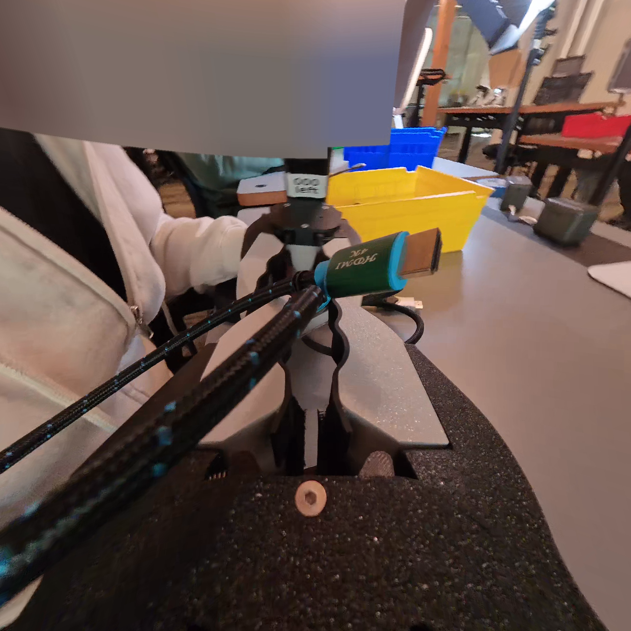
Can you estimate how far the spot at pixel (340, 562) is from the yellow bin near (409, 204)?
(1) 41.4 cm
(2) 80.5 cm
1
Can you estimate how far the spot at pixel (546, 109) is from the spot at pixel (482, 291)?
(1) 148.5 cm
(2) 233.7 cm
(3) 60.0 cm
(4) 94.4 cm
2
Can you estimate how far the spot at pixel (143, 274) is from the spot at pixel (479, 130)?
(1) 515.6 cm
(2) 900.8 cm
1
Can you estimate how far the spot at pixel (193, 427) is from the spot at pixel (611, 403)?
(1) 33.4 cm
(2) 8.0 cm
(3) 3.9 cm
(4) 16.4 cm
1
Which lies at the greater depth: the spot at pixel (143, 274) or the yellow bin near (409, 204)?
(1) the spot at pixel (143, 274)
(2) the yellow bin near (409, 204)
2
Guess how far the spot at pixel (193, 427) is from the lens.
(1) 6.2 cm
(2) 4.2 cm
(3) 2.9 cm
1
